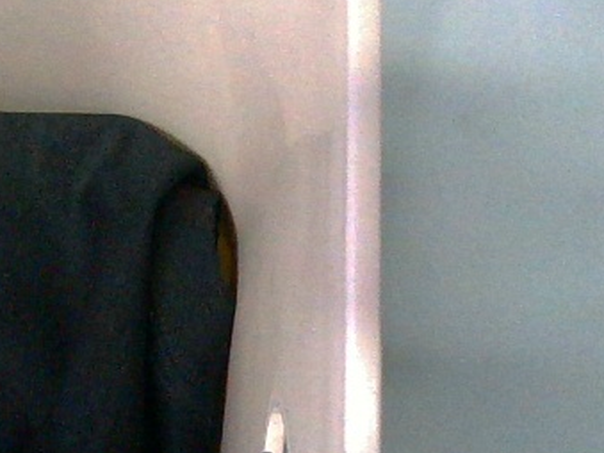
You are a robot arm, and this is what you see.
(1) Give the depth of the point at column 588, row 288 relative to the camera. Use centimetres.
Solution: 37.9 cm
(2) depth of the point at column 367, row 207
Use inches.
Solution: 2.8 in
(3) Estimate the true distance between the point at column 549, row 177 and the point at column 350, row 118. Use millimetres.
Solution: 341 mm
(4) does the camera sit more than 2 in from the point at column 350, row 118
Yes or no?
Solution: yes
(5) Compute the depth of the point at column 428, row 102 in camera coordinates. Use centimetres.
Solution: 39.2 cm
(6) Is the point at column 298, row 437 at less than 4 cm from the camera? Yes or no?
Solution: no
